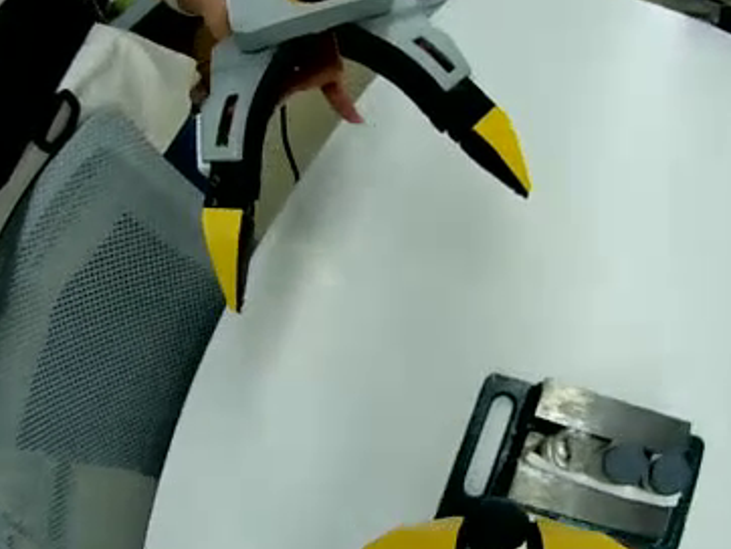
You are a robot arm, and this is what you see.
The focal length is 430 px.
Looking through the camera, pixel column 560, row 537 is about 8.0 cm away.
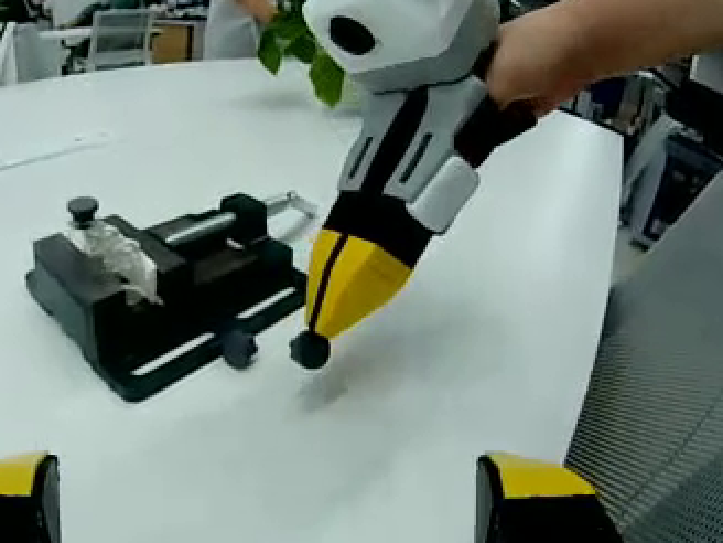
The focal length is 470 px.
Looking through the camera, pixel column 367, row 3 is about 17.0 cm away.
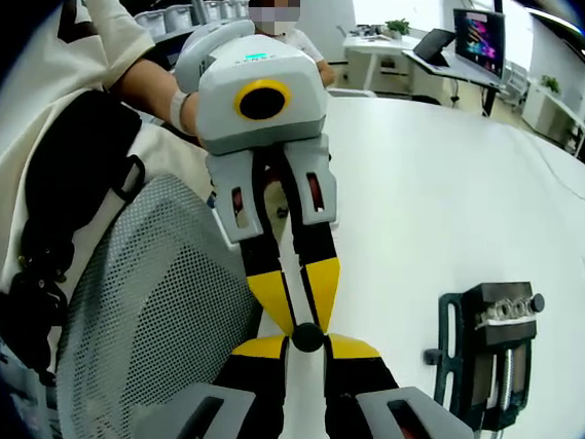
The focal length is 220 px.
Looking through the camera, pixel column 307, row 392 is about 15.4 cm away.
